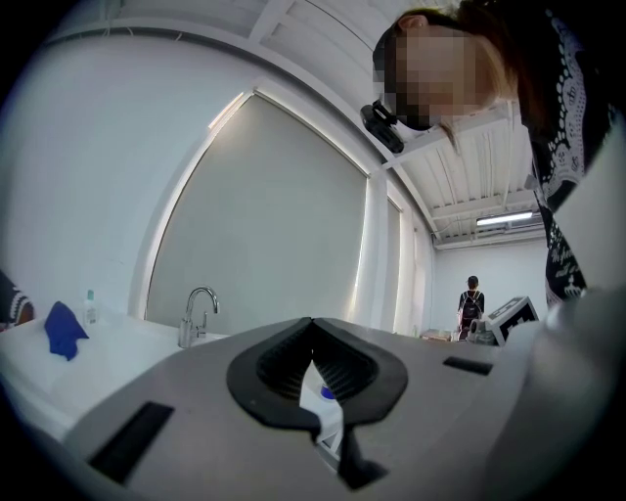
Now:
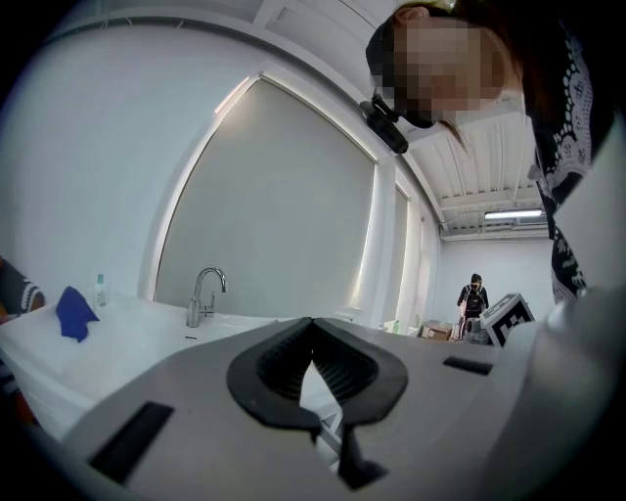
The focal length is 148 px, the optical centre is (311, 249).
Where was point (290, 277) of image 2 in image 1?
[285, 294]
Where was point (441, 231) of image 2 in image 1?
[434, 240]
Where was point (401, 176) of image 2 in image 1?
[393, 189]
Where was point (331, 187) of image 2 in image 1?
[324, 202]
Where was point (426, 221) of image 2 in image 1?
[419, 231]
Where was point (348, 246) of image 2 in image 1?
[343, 260]
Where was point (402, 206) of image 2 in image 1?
[395, 218]
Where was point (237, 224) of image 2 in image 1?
[229, 241]
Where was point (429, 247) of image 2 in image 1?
[423, 256]
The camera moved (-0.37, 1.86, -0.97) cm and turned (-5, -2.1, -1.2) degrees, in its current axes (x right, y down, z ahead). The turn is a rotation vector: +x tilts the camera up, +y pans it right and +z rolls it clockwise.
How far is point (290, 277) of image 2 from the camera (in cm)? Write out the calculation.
Match in image 1: (285, 294)
Lens distortion: small
Corrected for the turn = (285, 294) rotated by (5, 2.1, 1.2) degrees = (290, 280)
Shift in y = 280 - 277 = 3 px, too small to triangulate
Estimated depth ≈ 96.7 cm
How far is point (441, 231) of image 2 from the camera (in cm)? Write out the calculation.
Match in image 1: (434, 240)
Lens distortion: too large to triangulate
Estimated depth ≈ 314.9 cm
